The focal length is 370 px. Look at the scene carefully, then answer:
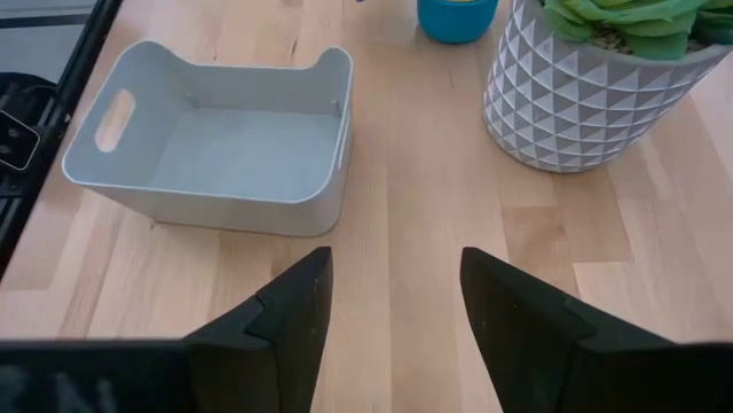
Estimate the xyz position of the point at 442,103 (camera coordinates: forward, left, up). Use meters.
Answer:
(0.356, -0.072, 0.097)

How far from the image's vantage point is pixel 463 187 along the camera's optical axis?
31.6cm

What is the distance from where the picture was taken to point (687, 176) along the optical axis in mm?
305

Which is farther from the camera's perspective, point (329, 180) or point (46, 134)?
point (46, 134)

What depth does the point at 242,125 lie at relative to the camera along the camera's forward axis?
357 mm

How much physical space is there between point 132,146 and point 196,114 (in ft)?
0.245

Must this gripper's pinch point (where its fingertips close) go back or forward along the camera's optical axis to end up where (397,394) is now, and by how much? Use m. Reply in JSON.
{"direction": "forward", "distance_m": 0.142}

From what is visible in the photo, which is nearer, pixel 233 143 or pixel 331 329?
pixel 331 329

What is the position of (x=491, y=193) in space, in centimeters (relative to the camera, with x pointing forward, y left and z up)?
(31.2, -10.5, 1.0)

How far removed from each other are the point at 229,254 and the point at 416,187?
165 millimetres

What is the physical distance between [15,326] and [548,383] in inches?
15.15

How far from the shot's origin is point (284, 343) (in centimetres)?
6.0

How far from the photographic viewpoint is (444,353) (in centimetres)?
26.0

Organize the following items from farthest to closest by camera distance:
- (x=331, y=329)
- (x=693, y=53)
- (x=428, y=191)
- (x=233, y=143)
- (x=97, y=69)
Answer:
1. (x=97, y=69)
2. (x=233, y=143)
3. (x=428, y=191)
4. (x=331, y=329)
5. (x=693, y=53)

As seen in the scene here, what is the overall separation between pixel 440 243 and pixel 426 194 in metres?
0.045

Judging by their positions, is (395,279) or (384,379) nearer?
(384,379)

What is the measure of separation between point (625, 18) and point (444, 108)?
6.89 inches

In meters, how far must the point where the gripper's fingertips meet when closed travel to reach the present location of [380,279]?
0.181

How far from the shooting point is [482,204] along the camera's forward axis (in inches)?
12.11

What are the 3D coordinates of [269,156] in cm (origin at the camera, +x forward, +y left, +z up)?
(34.0, 9.0, 4.4)

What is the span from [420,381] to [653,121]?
0.239 meters

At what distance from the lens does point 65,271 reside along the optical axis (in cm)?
30.5

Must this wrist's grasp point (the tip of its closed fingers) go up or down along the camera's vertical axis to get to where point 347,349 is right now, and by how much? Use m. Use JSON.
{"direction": "down", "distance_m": 0.085}

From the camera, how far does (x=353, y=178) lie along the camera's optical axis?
0.327 m

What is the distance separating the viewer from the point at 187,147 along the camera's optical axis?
0.351m

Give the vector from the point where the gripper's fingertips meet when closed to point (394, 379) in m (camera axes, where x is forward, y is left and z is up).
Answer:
(0.146, -0.008, -0.102)

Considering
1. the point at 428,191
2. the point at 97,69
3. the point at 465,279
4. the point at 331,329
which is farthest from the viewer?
the point at 97,69
